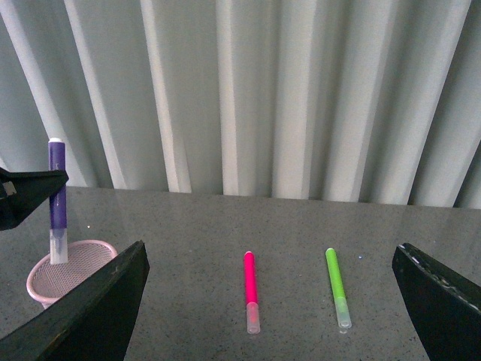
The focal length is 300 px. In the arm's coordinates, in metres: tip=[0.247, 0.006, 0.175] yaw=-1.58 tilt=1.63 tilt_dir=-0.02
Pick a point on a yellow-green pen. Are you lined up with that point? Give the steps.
Yellow-green pen: at (337, 286)
Where the gripper would land if lowered vertically: below the image
Offset right in the image ≈ 0.119 m
Offset up in the image ≈ 0.225 m
Image right, in the arm's axes = (cos(yaw), sin(yaw)) = (cos(-1.58), sin(-1.58)) = (-0.009, -1.000)
Image up, in the arm's axes = (-sin(yaw), cos(yaw)) = (1.000, -0.009)
Move = offset right × image right + offset up × image up = 0.119 × (-0.009, -1.000) + 0.225 × (1.000, -0.009) = (0.224, -0.121) m
Goal = tip + move = (0.247, 0.006) + (0.224, -0.121) = (0.471, -0.115) m
Length of the move = √(0.224² + (-0.121)²) = 0.255 m
Lined up (within 0.02 m)? 0.255 ≥ 0.02, so no
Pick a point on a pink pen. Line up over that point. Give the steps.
Pink pen: at (249, 289)
Where the gripper would land if lowered vertically: below the image
Offset right in the image ≈ -0.002 m
Offset up in the image ≈ 0.223 m
Image right, in the arm's axes = (cos(yaw), sin(yaw)) = (cos(-1.58), sin(-1.58)) = (-0.009, -1.000)
Image up, in the arm's axes = (-sin(yaw), cos(yaw)) = (1.000, -0.009)
Move = offset right × image right + offset up × image up = -0.002 × (-0.009, -1.000) + 0.223 × (1.000, -0.009) = (0.223, 0.000) m
Goal = tip + move = (0.247, 0.006) + (0.223, 0.000) = (0.470, 0.006) m
Length of the move = √(0.223² + 0.000²) = 0.223 m
Lined up before the move (within 0.02 m)? 0.223 ≥ 0.02, so no
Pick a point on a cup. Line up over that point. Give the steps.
Cup: at (41, 284)
Where the gripper would land if lowered vertically: below the image
Offset right in the image ≈ -0.228 m
Offset up in the image ≈ 0.159 m
Image right, in the arm's axes = (cos(yaw), sin(yaw)) = (cos(-1.58), sin(-1.58)) = (-0.009, -1.000)
Image up, in the arm's axes = (-sin(yaw), cos(yaw)) = (1.000, -0.009)
Move = offset right × image right + offset up × image up = -0.228 × (-0.009, -1.000) + 0.159 × (1.000, -0.009) = (0.161, 0.227) m
Goal = tip + move = (0.247, 0.006) + (0.161, 0.227) = (0.408, 0.233) m
Length of the move = √(0.161² + 0.227²) = 0.278 m
Lined up before the move (within 0.02 m)? 0.278 ≥ 0.02, so no
